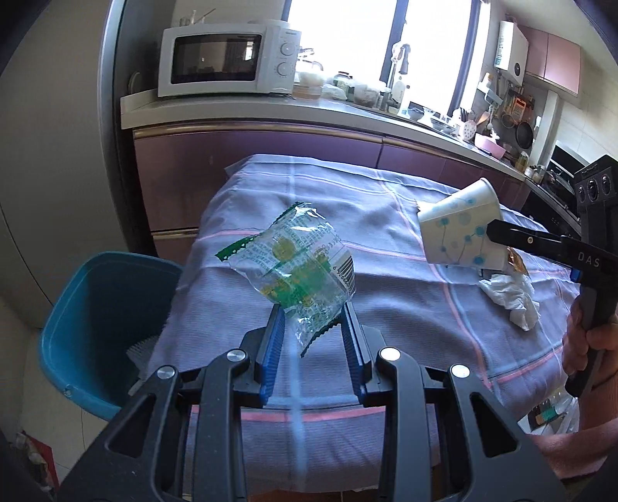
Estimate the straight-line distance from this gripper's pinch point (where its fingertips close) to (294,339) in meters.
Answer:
0.039

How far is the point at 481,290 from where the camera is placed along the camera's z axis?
0.233m

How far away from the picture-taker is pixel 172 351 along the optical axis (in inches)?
5.10

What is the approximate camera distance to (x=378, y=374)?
7.2 cm

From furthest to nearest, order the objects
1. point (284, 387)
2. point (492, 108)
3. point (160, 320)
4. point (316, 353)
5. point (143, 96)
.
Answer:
point (492, 108), point (143, 96), point (160, 320), point (316, 353), point (284, 387)

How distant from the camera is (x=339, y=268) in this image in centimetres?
12.2

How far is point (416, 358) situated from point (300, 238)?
13.0 centimetres

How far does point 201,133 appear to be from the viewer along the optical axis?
49.3cm

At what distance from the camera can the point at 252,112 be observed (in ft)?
1.656

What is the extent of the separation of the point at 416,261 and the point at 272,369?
0.220 m

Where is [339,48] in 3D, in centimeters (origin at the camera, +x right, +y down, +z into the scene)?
(15.4, -109.9, 94.6)

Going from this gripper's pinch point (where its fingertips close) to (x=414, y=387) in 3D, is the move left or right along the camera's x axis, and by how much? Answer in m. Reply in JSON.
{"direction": "right", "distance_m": 0.031}

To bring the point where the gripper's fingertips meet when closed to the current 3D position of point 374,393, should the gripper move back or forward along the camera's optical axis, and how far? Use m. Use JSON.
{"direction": "back", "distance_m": 0.066}

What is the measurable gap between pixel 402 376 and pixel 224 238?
0.645ft

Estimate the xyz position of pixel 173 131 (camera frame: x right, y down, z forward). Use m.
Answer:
(-0.340, -0.291, 0.462)

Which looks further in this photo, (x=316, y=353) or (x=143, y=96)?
(x=143, y=96)

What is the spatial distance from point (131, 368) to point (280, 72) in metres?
0.867

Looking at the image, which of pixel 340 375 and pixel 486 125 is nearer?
pixel 340 375

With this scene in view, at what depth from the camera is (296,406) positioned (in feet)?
0.393

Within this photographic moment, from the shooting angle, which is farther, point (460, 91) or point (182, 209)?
point (460, 91)

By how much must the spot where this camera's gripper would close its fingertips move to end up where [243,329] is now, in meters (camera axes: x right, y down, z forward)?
(-0.046, 0.020, 0.021)

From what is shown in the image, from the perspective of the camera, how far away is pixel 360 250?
0.243 meters

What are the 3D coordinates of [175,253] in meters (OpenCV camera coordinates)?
(-0.446, 0.014, 0.689)

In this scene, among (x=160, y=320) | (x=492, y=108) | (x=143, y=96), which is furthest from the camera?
(x=492, y=108)

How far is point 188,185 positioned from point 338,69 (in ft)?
3.427

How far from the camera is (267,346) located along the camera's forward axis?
0.276 ft

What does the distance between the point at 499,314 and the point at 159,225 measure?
80.8 centimetres
